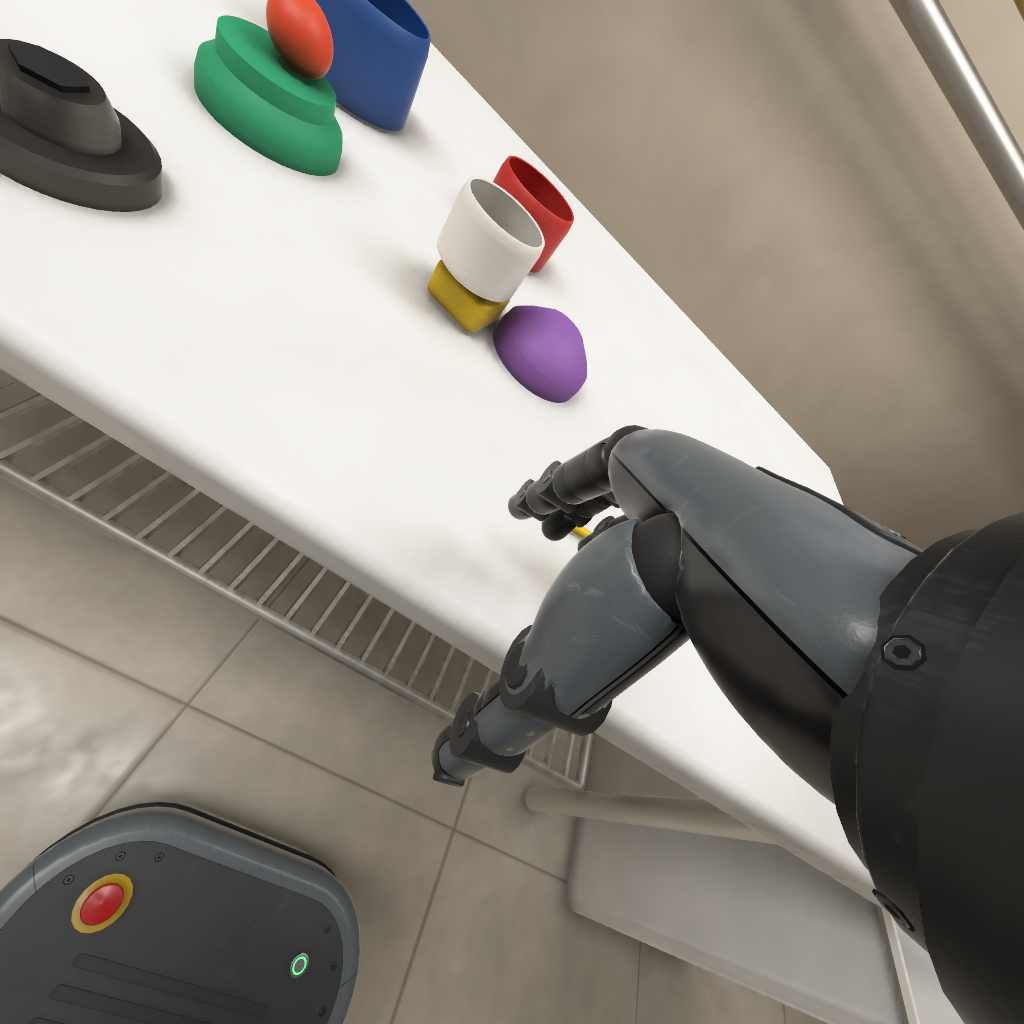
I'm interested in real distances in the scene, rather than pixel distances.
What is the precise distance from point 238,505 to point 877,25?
2000 millimetres

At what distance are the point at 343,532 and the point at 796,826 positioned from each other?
0.396m

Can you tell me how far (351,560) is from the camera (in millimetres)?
209

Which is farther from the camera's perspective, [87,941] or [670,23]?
[670,23]

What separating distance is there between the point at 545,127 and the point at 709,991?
272.4cm

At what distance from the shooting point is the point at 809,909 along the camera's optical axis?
23.89 inches

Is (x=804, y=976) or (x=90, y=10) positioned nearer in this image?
(x=90, y=10)

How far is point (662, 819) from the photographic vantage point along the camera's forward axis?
0.700 meters

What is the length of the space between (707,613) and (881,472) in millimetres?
2603

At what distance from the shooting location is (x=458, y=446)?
28.0 cm

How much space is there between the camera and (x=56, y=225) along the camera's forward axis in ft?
0.631

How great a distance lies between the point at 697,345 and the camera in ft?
2.524

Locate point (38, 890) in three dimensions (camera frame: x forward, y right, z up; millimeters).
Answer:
(419, -497, -397)

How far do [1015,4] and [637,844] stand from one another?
215.7cm

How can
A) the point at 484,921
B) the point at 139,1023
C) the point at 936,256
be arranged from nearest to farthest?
the point at 139,1023 → the point at 484,921 → the point at 936,256

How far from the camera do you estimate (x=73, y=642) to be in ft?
2.240

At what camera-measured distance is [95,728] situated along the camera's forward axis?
65.4 centimetres

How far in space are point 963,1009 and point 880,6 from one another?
2.021 metres

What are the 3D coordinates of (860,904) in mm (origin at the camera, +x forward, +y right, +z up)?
(569, 496, -559)

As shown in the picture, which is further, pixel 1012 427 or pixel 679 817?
pixel 1012 427

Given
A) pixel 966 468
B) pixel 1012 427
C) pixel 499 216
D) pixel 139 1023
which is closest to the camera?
pixel 499 216

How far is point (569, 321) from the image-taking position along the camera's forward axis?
0.375 metres

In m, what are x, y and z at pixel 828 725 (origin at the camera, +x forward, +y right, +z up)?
(0.052, 0.041, -0.028)
